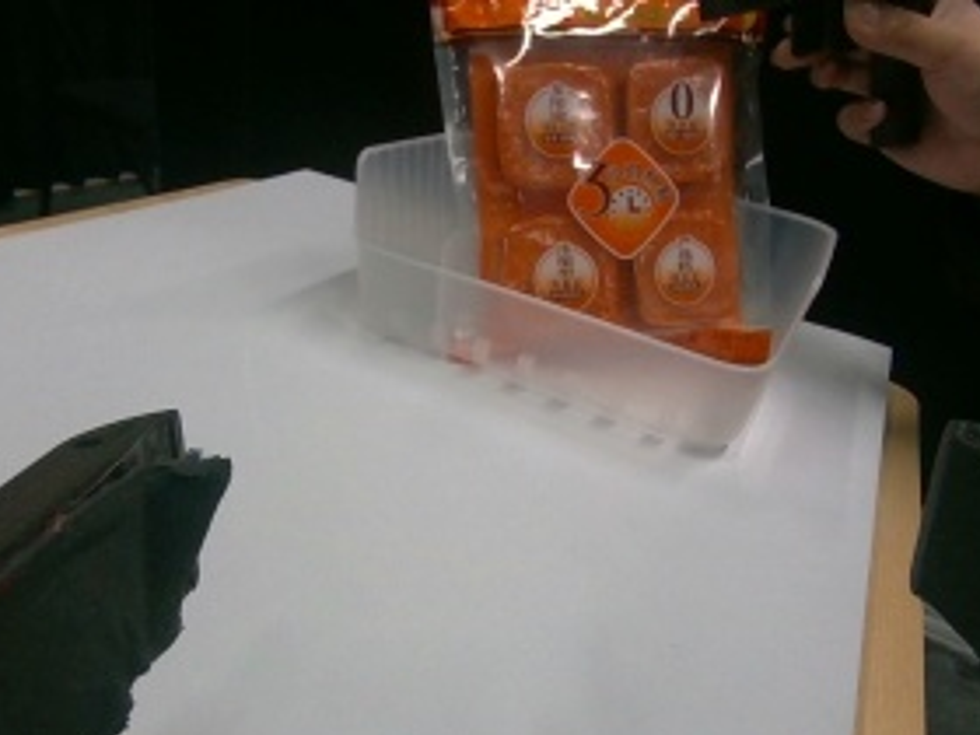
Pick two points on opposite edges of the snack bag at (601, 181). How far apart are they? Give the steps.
Real size ≈ 16.2 cm
Edge pixels: (460, 185), (761, 178)
Size in the image = √((761 - 460)² + (185 - 178)²) = 301 px
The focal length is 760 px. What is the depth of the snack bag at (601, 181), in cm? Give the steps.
Distance from the camera = focal length · real size / size in the image = 760 · 16.2 / 301 = 40.9 cm
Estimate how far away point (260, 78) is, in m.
1.427
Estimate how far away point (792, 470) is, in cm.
36.9
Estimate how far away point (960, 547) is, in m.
0.085
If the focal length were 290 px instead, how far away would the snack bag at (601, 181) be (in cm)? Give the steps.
Distance from the camera = focal length · real size / size in the image = 290 · 16.2 / 301 = 15.6 cm
